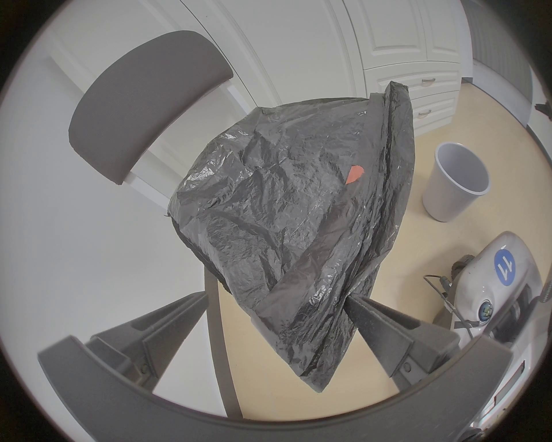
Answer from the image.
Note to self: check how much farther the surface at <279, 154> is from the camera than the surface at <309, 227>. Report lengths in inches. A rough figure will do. around 3 inches
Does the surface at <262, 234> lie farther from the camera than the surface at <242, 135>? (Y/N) N
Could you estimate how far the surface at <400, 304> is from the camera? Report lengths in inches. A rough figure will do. around 15 inches
